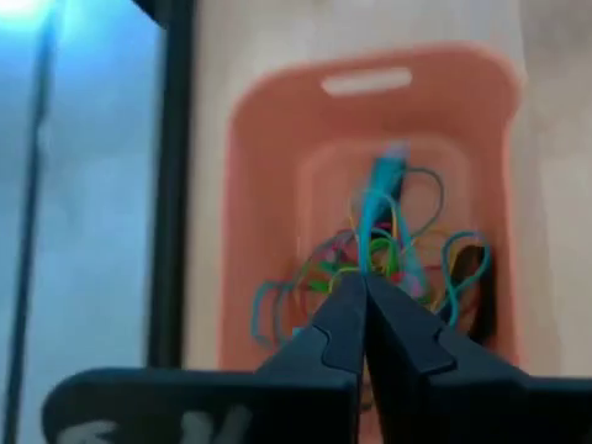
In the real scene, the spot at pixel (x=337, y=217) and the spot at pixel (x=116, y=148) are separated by 20 cm, point to point.
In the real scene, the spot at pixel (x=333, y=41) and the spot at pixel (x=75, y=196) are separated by 25 cm, point to point.
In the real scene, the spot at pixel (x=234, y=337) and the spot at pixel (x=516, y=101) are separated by 17 cm, point to point.
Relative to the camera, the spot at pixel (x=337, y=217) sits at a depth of 26 cm.
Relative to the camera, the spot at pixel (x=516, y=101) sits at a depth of 17 cm.
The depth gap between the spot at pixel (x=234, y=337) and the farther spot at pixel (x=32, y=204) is 16 cm.
